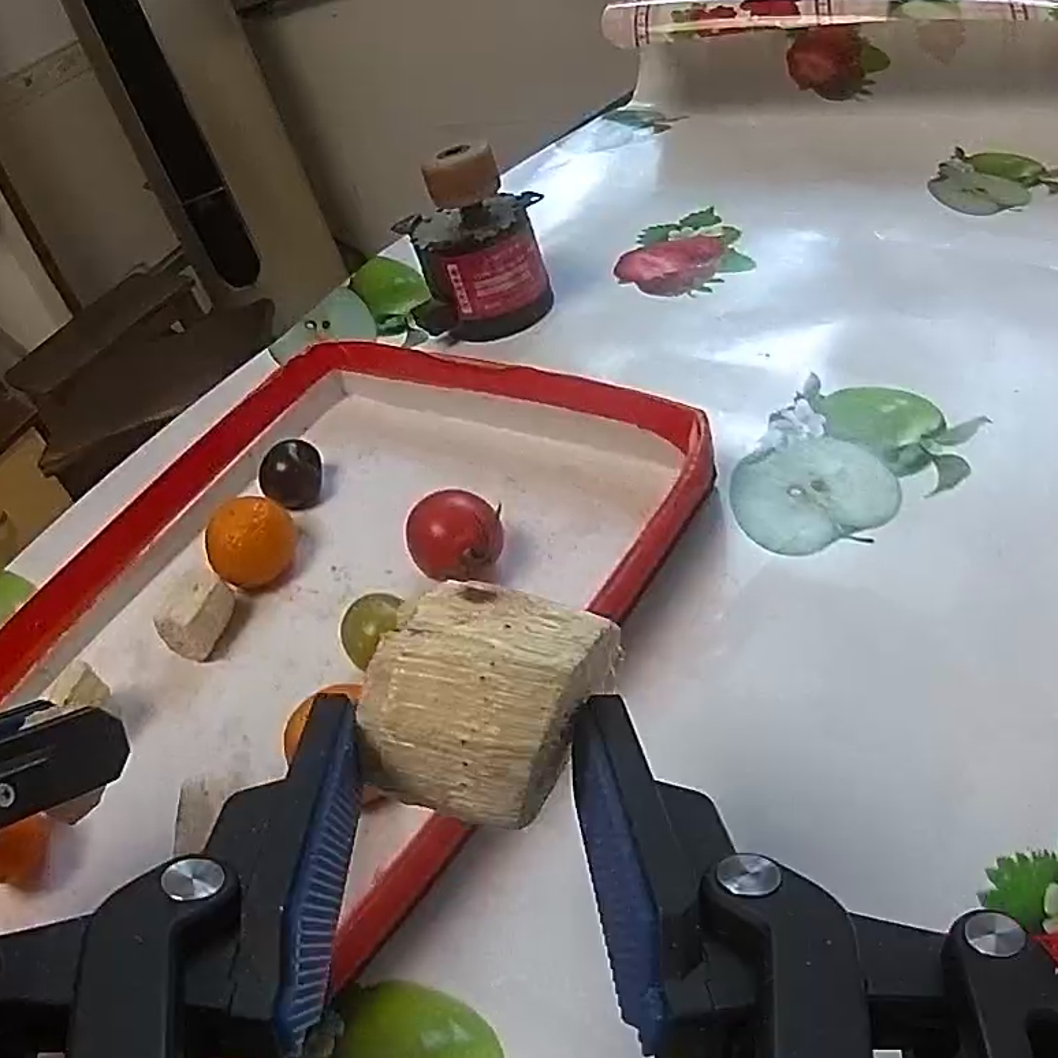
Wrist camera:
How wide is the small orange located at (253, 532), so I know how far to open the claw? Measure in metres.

Probably around 0.034 metres.

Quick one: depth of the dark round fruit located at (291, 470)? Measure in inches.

Roughly 13.2 inches.

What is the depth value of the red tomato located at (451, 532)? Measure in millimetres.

It's 268 millimetres away.

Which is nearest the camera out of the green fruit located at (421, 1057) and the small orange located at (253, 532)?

The nearer one is the green fruit.

